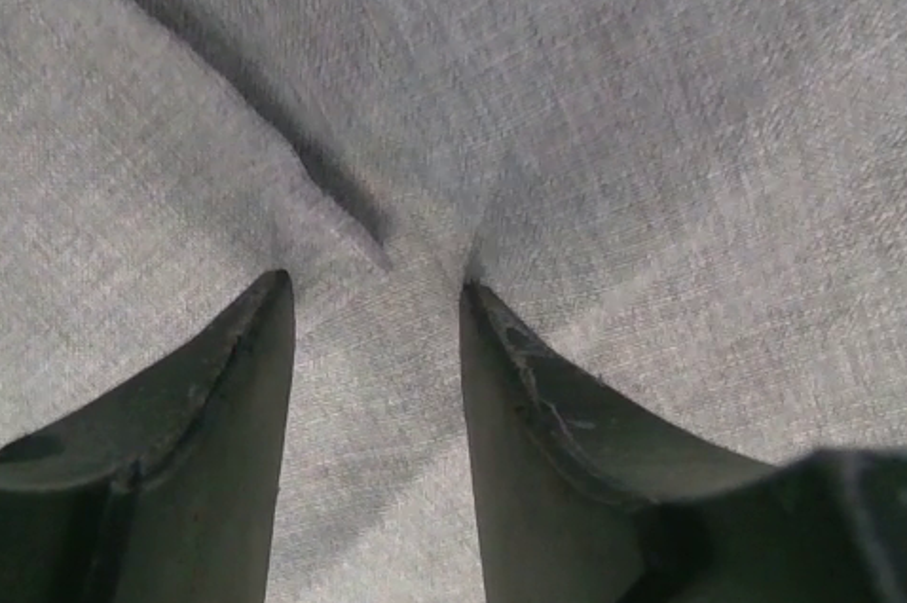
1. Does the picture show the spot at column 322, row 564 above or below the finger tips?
The spot at column 322, row 564 appears below the finger tips in the picture.
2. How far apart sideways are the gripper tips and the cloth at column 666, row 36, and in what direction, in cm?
Maybe 4.5cm right.
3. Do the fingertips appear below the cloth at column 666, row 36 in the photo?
Yes.
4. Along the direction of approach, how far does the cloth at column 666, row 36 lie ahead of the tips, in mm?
Estimated 16mm.
